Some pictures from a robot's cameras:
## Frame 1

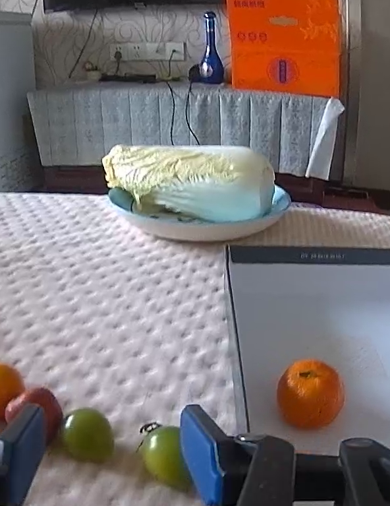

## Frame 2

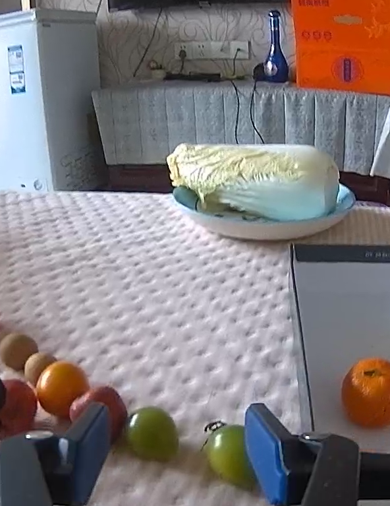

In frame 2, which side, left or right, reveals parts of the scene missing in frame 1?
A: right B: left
B
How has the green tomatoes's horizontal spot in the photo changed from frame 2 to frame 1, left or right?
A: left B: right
A
